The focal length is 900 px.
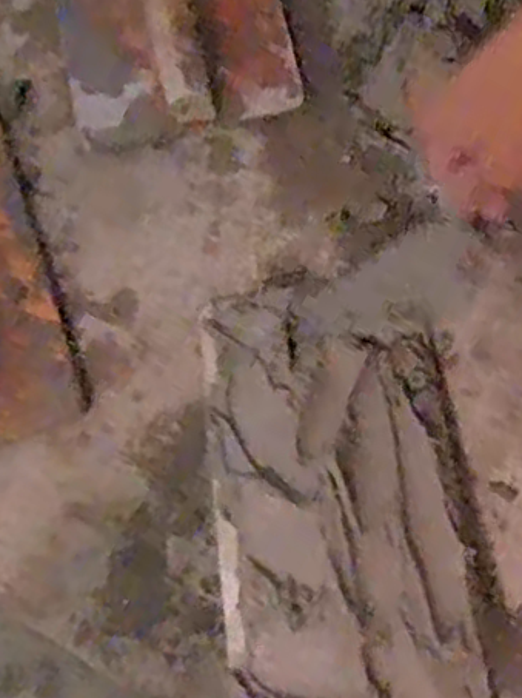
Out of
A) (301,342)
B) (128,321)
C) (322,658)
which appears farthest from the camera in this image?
(128,321)

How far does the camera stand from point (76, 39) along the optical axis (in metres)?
0.603

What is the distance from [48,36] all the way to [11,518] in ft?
1.023

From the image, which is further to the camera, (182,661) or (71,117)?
(71,117)

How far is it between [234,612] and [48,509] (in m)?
0.140

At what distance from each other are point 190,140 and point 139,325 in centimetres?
12.3

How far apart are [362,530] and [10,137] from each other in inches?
13.42

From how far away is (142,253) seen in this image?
0.580 meters

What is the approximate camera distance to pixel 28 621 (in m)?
0.550

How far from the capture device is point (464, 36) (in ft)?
1.698

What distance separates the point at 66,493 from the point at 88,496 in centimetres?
1.3

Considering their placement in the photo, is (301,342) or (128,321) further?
(128,321)

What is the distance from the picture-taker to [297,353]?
518mm

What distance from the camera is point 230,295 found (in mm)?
556

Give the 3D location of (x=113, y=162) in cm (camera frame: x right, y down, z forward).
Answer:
(-9.3, -12.0, 58.8)

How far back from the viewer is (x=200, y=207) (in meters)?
0.580

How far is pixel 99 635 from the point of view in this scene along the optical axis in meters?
0.540

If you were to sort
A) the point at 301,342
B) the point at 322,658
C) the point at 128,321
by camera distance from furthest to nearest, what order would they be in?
the point at 128,321 → the point at 301,342 → the point at 322,658

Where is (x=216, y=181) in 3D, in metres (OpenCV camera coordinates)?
(-0.028, -0.108, 0.580)

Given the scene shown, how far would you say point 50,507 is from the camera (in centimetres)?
55.6

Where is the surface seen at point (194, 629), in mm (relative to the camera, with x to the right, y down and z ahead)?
(-37, 160, 532)

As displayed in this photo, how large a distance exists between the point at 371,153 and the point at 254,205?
0.267 feet

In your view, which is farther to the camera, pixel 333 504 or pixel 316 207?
pixel 316 207
